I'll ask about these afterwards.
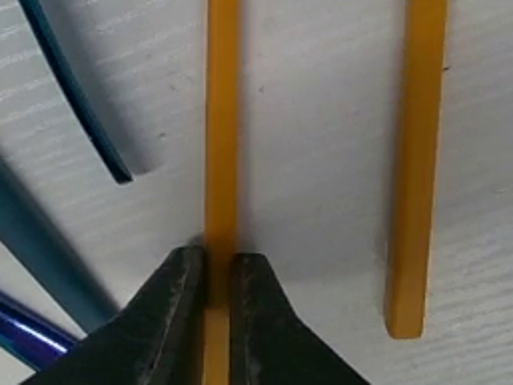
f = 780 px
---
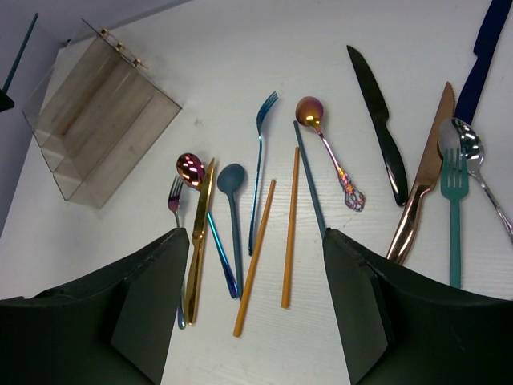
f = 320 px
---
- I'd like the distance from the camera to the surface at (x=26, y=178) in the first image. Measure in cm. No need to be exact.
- I'd say 14 centimetres.
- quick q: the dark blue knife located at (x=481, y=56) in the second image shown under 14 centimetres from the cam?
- No
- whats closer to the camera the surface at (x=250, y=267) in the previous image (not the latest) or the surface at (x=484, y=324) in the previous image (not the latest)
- Pretty sure it's the surface at (x=250, y=267) in the previous image (not the latest).
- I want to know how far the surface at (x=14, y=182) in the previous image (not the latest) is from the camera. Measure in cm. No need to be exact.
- Approximately 14 centimetres.
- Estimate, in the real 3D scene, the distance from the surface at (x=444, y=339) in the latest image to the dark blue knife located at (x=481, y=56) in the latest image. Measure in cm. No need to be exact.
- Close to 37 centimetres.
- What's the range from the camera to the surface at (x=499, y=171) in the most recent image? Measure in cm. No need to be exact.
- Approximately 28 centimetres.
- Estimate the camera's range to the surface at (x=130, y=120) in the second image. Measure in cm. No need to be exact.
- It's roughly 55 centimetres from the lens.
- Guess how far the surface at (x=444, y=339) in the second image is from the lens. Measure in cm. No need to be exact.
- Its depth is about 5 centimetres.
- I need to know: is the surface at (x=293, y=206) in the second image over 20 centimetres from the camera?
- Yes
